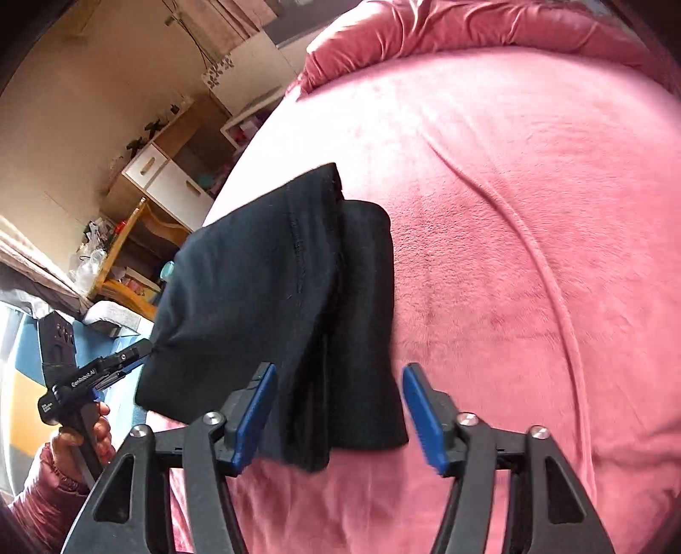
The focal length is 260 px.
Q: From the camera, how far is the pants at (281, 307) in m? A rough figure will do.
A: 0.17 m.
Q: From the camera, how far is pixel (146, 135) in m? A rough figure will do.
A: 1.27 m.
Q: From the camera, how far is pixel (274, 286) in m? A rough figure will do.
A: 0.18 m.
Q: From the camera, how far is pixel (122, 266) in m? A rough figure will do.
A: 1.13 m.
Q: From the camera, how far is pixel (353, 215) in m? A rough figure will do.
A: 0.17 m.
Q: From the camera, how far is pixel (518, 251) in m? A rough figure will do.
A: 0.17 m.
